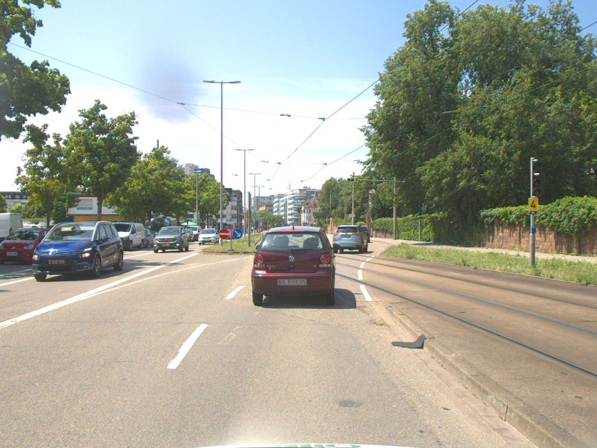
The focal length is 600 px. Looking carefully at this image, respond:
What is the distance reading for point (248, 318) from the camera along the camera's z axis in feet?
32.8

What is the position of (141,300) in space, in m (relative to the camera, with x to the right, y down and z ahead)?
(-3.21, 1.50, 12.28)

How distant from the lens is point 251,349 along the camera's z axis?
7495 millimetres

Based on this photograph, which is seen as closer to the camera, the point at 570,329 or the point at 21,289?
the point at 570,329

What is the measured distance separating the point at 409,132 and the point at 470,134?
693 cm

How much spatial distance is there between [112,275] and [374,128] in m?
33.5

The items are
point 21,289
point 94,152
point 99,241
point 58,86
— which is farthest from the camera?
point 94,152

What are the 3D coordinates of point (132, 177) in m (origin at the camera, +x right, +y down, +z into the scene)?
(-14.61, -3.86, 52.52)

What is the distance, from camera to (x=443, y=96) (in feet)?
154

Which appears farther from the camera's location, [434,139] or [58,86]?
[434,139]

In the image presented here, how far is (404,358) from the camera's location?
6.94 m

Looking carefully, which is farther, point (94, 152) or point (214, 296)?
point (94, 152)

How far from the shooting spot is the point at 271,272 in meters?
10.9

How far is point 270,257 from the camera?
10.9m

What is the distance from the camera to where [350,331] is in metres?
8.84

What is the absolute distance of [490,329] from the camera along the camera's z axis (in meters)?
8.65

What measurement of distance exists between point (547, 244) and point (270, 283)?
25372 mm

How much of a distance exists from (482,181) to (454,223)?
5523 mm

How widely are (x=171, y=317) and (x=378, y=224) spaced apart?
233 feet

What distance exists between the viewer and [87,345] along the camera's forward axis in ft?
25.1

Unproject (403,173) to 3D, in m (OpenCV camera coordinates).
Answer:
(8.40, -3.91, 48.68)

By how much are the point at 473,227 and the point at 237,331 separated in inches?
1465

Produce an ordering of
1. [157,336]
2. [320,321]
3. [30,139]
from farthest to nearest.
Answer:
[30,139], [320,321], [157,336]
